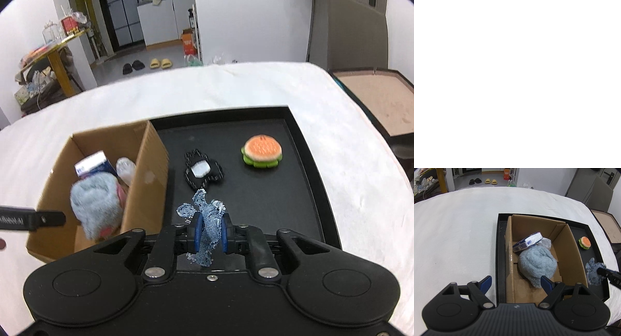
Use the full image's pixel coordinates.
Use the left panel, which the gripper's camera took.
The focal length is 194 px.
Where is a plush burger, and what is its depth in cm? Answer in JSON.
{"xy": [261, 151], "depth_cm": 27.9}
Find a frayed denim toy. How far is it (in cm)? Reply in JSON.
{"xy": [207, 219], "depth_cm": 12.9}
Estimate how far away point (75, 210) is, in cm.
19.8
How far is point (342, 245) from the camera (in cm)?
20.4
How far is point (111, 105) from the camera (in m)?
0.497
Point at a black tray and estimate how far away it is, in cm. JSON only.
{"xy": [297, 207], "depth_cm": 25.4}
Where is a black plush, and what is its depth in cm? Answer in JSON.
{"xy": [203, 169], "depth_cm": 28.1}
